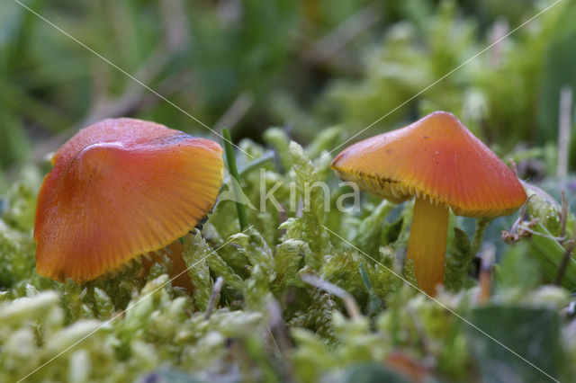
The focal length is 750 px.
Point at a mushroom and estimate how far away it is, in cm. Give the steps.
Location: (432, 182)
Edge pixels: (355, 144), (508, 214)
Size in the image = √((508 − 355)² + (214 − 144)²) = 168 px
True size ≈ 2.8 cm
Distance = focal length × true size / size in the image = 750 × 2.8 / 168 = 12.5 cm
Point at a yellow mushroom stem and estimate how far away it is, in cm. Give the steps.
Location: (428, 244)
Edge pixels: (428, 200), (428, 294)
Size in the image = 294 − 200 = 94 px
True size ≈ 1.7 cm
Distance = focal length × true size / size in the image = 750 × 1.7 / 94 = 13.6 cm
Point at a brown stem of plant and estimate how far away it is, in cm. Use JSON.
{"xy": [564, 262], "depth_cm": 11.4}
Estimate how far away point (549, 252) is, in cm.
13.1
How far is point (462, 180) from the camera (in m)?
0.12
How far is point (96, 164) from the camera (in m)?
0.12
